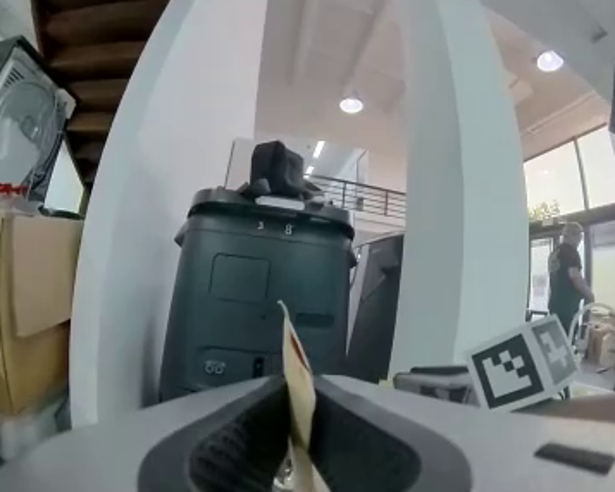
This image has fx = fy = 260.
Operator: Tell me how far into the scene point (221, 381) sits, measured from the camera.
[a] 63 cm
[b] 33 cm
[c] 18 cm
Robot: [a] 63 cm
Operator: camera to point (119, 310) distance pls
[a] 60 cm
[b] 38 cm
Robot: [a] 60 cm
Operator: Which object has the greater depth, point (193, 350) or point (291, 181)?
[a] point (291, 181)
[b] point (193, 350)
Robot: [a] point (291, 181)
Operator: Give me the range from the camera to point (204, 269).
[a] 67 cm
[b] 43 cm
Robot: [a] 67 cm
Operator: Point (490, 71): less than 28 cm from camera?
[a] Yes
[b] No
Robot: [b] No
